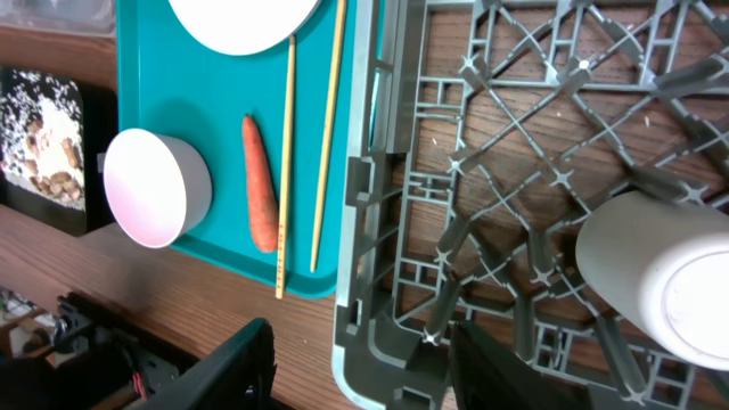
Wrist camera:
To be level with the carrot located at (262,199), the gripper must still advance 24 centimeters.
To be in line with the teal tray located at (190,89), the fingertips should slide 18 centimeters to the left.
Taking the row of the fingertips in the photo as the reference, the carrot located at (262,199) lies above it.
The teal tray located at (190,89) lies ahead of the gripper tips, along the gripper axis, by 32 centimeters.
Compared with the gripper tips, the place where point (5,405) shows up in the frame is lower.
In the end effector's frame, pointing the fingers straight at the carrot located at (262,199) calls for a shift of 9 centimeters to the left and 7 centimeters down.
